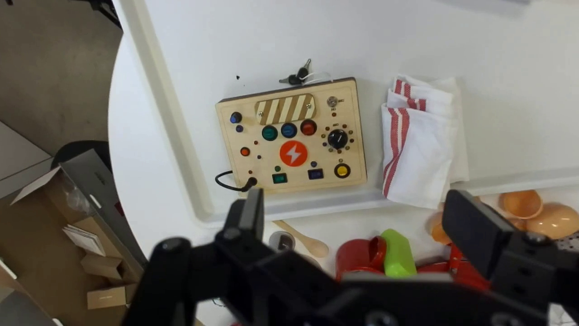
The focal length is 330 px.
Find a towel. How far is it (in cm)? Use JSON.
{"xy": [419, 152], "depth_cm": 41.0}
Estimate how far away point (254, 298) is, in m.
0.100
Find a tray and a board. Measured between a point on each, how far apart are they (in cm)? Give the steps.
Tray: at (271, 40), depth ≈ 44.5 cm
Board: at (315, 150), depth ≈ 46.5 cm
Difference across the image ≈ 15.8 cm
Depth difference = 46.5 − 44.5 = 2.0 cm
Distance = √(difference across the image² + depth difference²) = √(15.8² + 2.0²) = 15.9 cm
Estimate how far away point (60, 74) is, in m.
1.480
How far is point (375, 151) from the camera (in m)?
0.481
